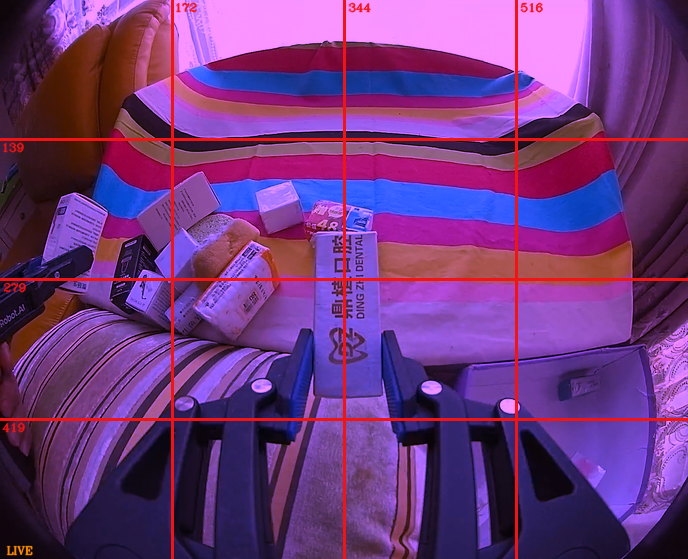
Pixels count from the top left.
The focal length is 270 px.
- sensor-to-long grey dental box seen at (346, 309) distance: 4.5 inches
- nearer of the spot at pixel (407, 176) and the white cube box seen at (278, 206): the white cube box seen at (278, 206)
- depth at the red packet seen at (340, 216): 9.7 inches
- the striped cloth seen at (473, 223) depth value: 11.1 inches
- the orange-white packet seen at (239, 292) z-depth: 7.2 inches
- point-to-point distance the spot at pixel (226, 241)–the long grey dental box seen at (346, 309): 5.3 inches
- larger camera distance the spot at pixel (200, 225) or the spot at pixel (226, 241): the spot at pixel (200, 225)
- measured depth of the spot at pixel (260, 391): 2.9 inches
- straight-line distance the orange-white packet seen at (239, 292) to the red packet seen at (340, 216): 4.6 inches
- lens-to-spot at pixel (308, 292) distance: 9.3 inches
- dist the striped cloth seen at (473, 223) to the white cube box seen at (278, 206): 8.5 inches
